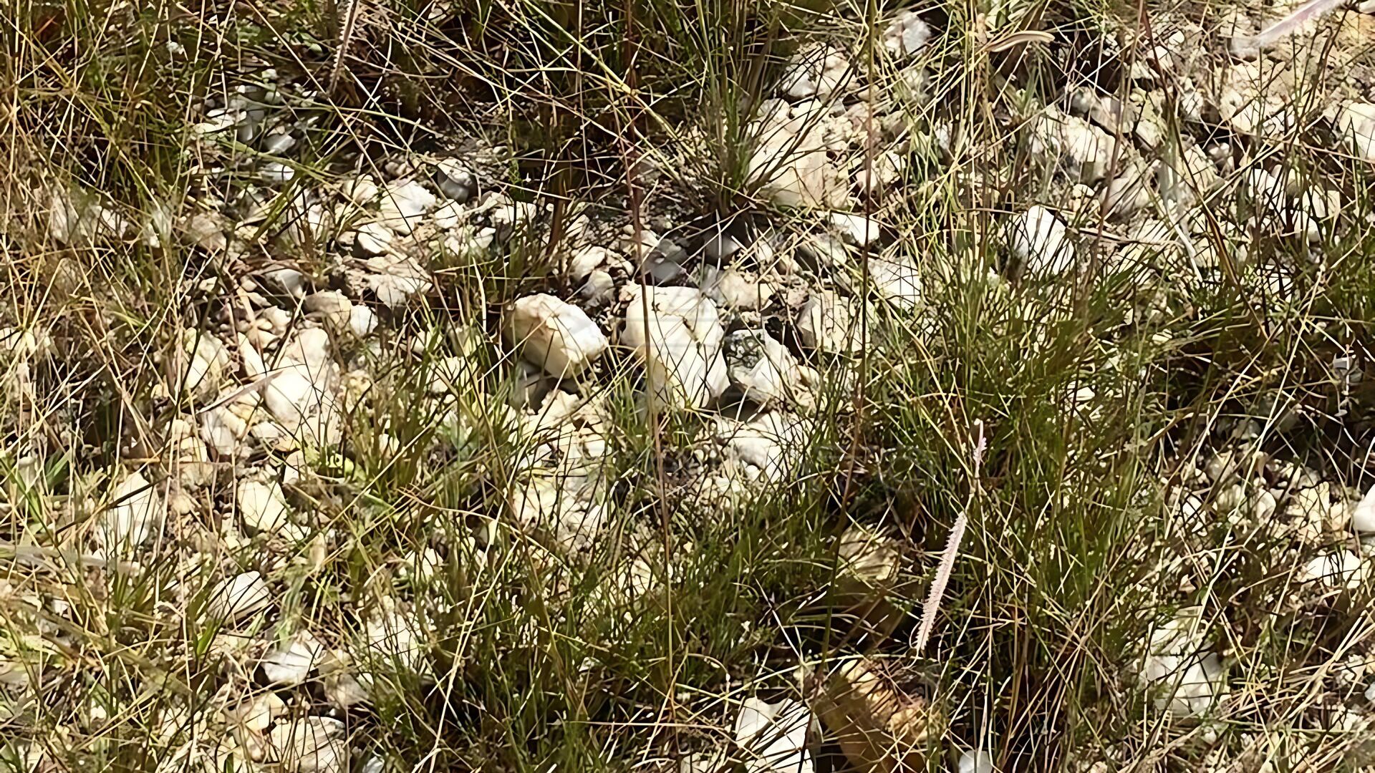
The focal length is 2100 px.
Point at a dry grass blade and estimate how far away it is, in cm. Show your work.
Pixel: (952, 546)
Opposite edges: (919, 653), (982, 420)
Span in the image = sqrt((982 - 919)^2 + (653 - 420)^2) = 241 px
True span ≈ 9.6 cm
Depth = focal length * true span / span in the image = 2100 * 9.6 / 241 = 83.7 cm
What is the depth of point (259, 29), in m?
1.325
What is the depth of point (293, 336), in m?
1.263
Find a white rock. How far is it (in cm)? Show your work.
Pixel: (677, 343)
Opposite edges: (648, 286), (707, 402)
Span in the image = sqrt((707 - 648)^2 + (402 - 286)^2) = 130 px
True span ≈ 7.8 cm
Depth = focal length * true span / span in the image = 2100 * 7.8 / 130 = 126.0 cm
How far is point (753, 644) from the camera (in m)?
1.152
